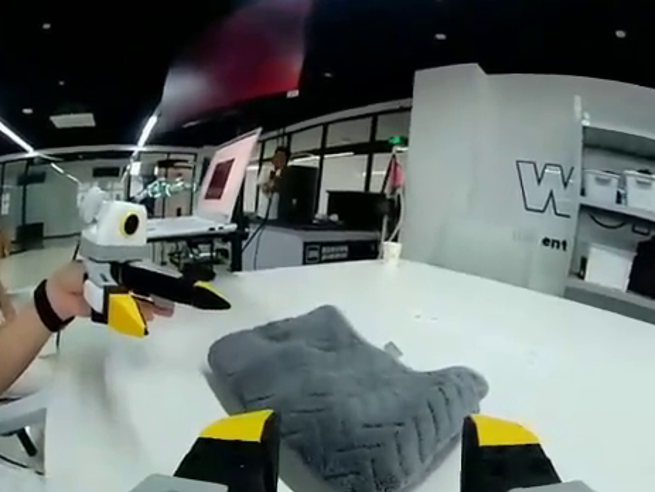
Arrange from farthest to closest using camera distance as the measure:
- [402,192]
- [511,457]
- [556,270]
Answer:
[402,192] > [556,270] > [511,457]

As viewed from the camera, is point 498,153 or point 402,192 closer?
point 498,153

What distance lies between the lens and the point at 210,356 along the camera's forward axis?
0.285 meters

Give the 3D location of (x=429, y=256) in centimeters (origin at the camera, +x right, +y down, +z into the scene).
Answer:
(93.4, 8.9, 263.6)

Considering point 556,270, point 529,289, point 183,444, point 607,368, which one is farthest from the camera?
point 556,270

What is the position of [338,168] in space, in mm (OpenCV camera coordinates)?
(155, -1175, 4436)

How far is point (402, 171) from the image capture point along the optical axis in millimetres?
2751

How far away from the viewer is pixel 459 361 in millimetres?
357

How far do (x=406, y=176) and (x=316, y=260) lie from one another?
1.216 metres

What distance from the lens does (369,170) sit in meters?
4.020

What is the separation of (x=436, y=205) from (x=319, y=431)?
2674 mm

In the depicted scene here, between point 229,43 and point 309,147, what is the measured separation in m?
4.400

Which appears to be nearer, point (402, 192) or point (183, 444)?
point (183, 444)

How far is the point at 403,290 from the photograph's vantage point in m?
0.712

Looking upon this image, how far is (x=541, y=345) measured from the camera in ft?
1.293

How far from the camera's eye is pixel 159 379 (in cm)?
26.8

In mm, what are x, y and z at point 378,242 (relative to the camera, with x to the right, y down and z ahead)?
(508, -37, 2961)

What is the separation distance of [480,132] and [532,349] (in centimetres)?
247.4

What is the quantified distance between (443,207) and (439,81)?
1.321m

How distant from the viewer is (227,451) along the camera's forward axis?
67 mm

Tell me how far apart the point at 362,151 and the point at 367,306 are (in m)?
3.849

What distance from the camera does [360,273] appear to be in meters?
0.884

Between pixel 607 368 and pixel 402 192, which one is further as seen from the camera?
pixel 402 192
